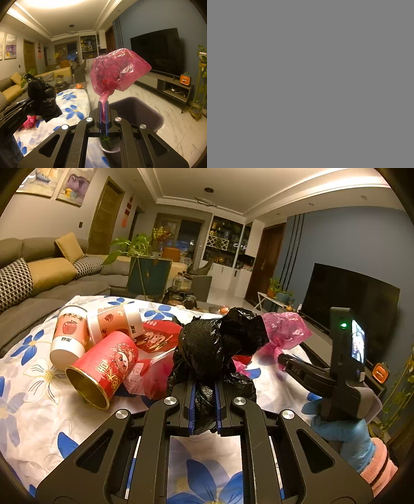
From the spot at pixel 220,216 to the black plastic bag @ 219,341 it is 17.2 feet.
From the spot at pixel 226,219 to the spot at pixel 160,254 it is 8.6 feet.
From the spot at pixel 180,239 to the spot at pixel 300,240 it is 11.3 feet.
From the spot at pixel 312,305 to the spot at pixel 278,252 it is 6.2 feet.
Relative to the camera, the black plastic bag @ 219,341 sits at a depth of 0.3 feet.
The spot at pixel 220,216 is at a depth of 12.7 feet.
The spot at pixel 226,219 sits 12.9 feet from the camera.
Relative to the camera, the spot at pixel 278,252 sits at a depth of 9.9 feet.
